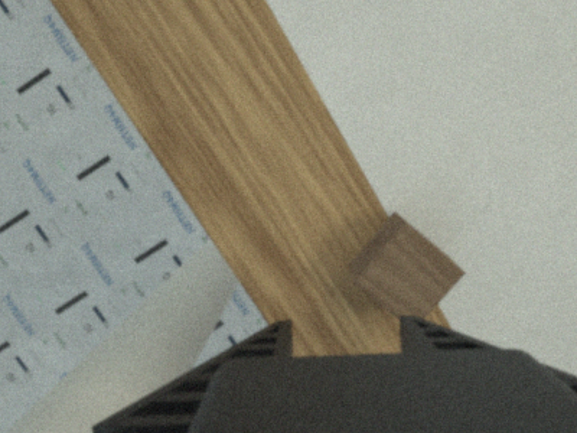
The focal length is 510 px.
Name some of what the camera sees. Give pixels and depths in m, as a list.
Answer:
- cube [404,270]: 0.218 m

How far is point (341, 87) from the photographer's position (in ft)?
0.79

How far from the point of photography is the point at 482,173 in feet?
0.80

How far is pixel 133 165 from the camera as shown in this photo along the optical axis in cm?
113.2

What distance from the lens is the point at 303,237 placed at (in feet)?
0.83

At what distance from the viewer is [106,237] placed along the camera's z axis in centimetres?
116.2

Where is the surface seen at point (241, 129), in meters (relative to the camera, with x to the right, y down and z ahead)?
(-0.022, -0.042, 0.247)

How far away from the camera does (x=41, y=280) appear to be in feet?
3.90

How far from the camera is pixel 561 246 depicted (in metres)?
0.24

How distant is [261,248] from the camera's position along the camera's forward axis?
0.26 m
